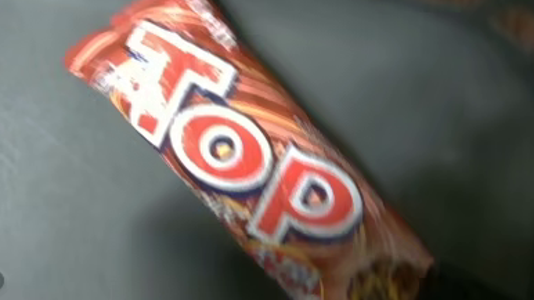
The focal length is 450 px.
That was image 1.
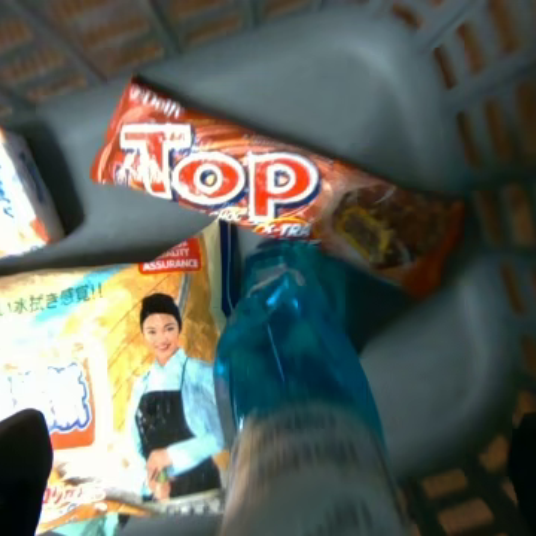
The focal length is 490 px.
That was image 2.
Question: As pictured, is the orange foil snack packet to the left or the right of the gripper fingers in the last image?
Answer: left

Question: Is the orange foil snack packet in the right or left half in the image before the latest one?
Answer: left

